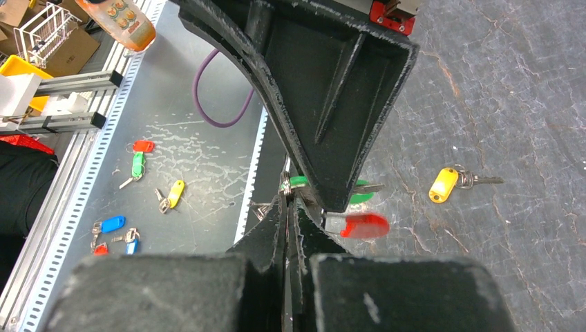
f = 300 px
**Less than 100 cm from the camera: is that where the spot at pixel (x=57, y=97) is?
A: Yes
B: No**
A

**I'd like the distance from the camera to the yellow key at (x=444, y=185).
A: 37 cm
B: 17 cm**
A

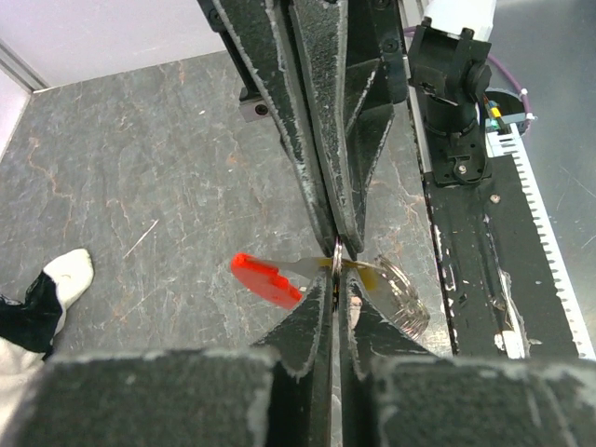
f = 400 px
**Less than 30 cm from the camera: is that where the spot at pixel (x=209, y=247) is?
A: Yes
B: No**
B

**I'd like the distance from the camera to the spot at pixel (x=570, y=198).
A: 43 cm
B: 15 cm
C: 9 cm
D: 26 cm**
A

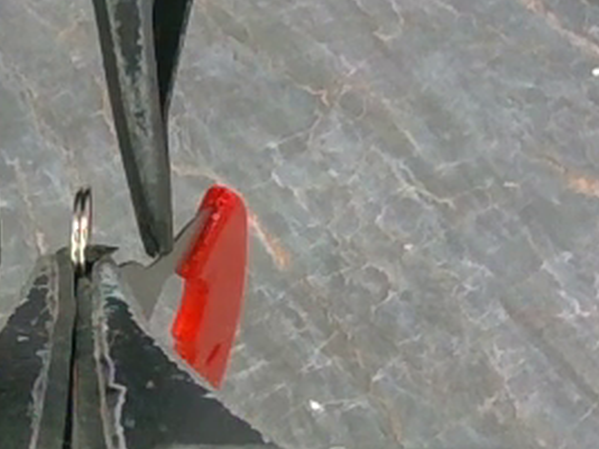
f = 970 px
**Less than 30 cm from the camera: is that where the spot at pixel (x=528, y=113) is?
A: No
B: Yes**
A

**I'd like the distance from the camera to the red tag at (x=209, y=277).
A: 4 cm
B: 2 cm
C: 19 cm
D: 9 cm**
C

